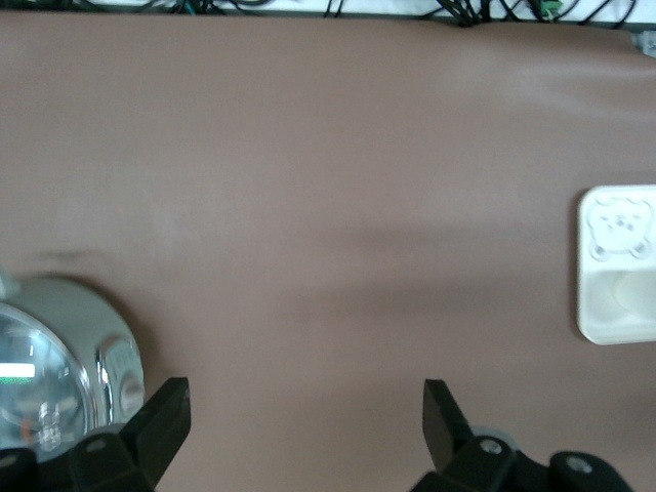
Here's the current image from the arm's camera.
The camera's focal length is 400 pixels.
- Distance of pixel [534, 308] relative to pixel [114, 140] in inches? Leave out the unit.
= 23.8
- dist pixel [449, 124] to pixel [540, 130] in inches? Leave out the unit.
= 5.2
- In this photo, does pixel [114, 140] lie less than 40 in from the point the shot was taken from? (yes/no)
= Yes.
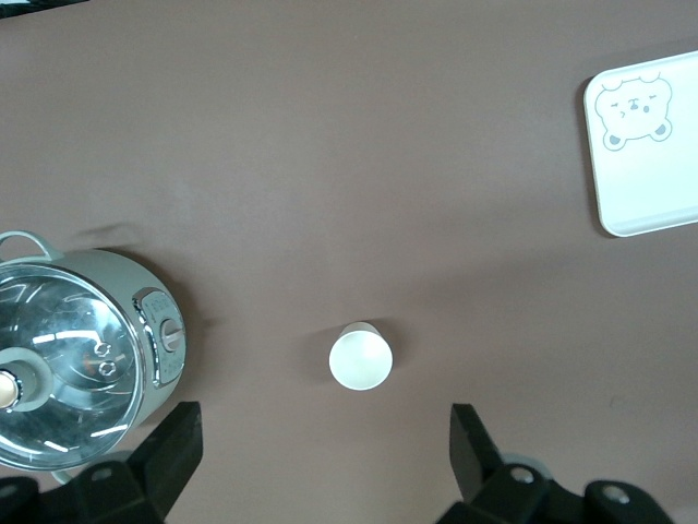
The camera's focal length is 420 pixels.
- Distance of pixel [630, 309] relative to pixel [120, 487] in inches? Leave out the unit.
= 26.6
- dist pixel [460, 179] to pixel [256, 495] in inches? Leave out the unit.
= 21.8
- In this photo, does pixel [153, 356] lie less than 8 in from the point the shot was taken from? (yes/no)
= No.
